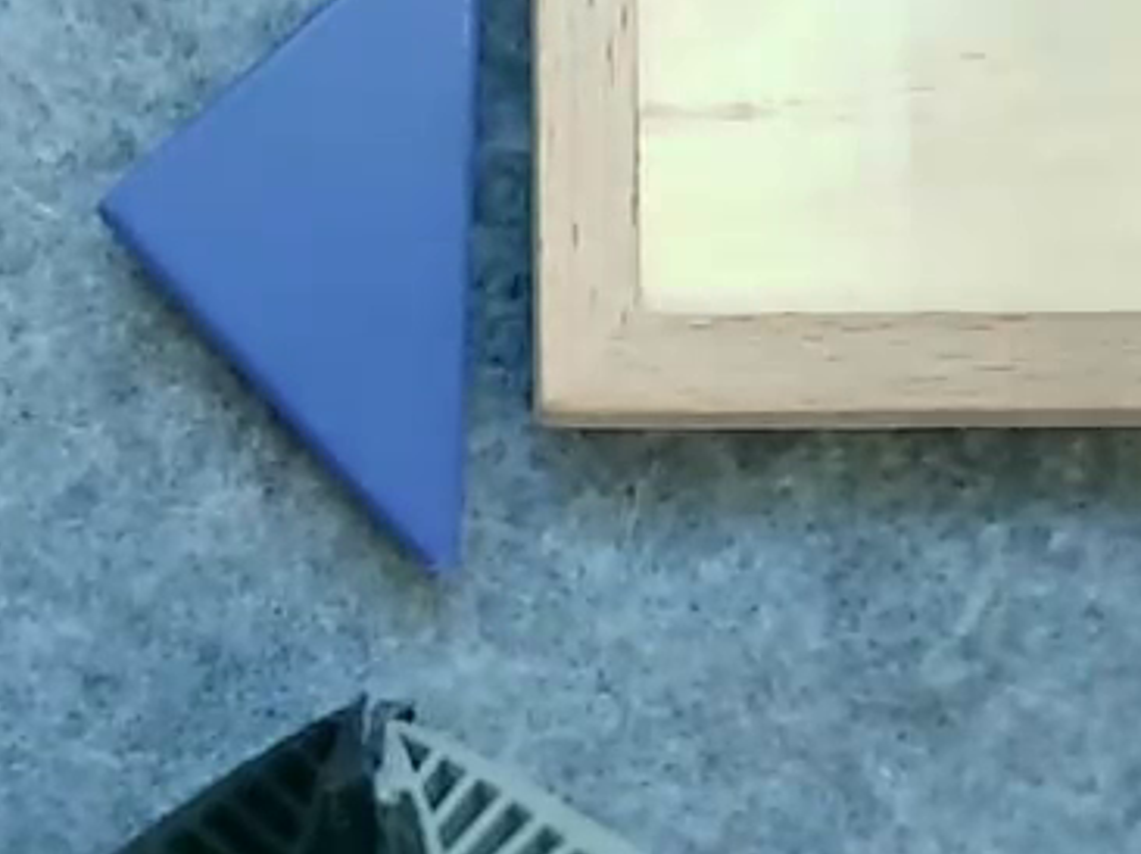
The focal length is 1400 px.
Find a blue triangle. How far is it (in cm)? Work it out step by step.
Position in the image: (332, 303)
Endpoints: (101, 211), (468, 223)
Size in pixels = √((468 − 101)² + (223 − 211)²) = 367 px
True size ≈ 3.3 cm
Distance from the camera = focal length × true size / size in pixels = 1400 × 3.3 / 367 = 12.6 cm
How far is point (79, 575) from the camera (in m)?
0.134
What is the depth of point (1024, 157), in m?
0.136
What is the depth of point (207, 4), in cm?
13.9
